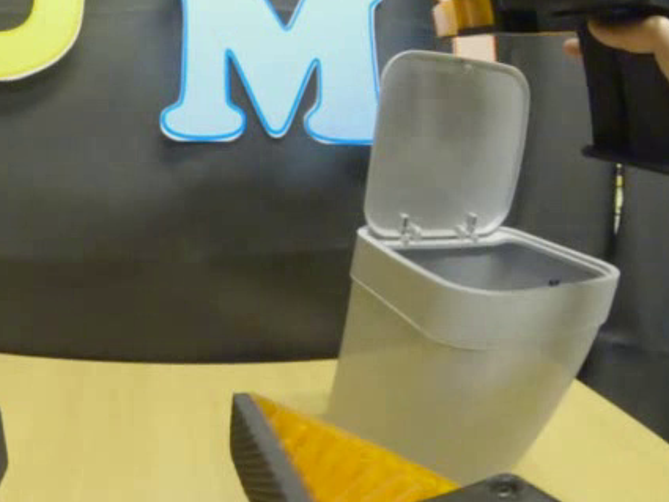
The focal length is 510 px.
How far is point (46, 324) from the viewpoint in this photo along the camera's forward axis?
66.7 centimetres

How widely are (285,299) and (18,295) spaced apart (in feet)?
1.361

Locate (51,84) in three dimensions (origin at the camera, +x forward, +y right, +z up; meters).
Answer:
(0.567, -0.372, 0.261)

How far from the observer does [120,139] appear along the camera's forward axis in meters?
0.627

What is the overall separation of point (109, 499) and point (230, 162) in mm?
520

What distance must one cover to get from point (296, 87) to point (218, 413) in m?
0.529

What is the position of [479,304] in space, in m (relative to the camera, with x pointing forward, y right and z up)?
(0.381, 0.116, -0.047)

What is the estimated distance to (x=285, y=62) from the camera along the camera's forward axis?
68.3 cm

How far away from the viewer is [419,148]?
0.528m

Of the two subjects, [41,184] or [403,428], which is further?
[41,184]

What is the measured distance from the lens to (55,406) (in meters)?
0.567

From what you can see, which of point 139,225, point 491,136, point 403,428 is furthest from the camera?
point 139,225

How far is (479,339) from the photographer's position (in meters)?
0.389

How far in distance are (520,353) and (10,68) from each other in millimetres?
718

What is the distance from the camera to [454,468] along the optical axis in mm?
437

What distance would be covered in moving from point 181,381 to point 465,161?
518 millimetres

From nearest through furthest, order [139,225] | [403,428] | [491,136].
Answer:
[403,428] < [491,136] < [139,225]

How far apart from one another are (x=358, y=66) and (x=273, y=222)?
29.7cm

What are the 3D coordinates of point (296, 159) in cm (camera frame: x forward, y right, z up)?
(73.0, -5.3, 15.0)

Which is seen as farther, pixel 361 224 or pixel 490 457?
pixel 361 224

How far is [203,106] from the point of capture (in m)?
0.657

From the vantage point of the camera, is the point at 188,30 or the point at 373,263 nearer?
the point at 373,263

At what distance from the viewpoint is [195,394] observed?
0.684m
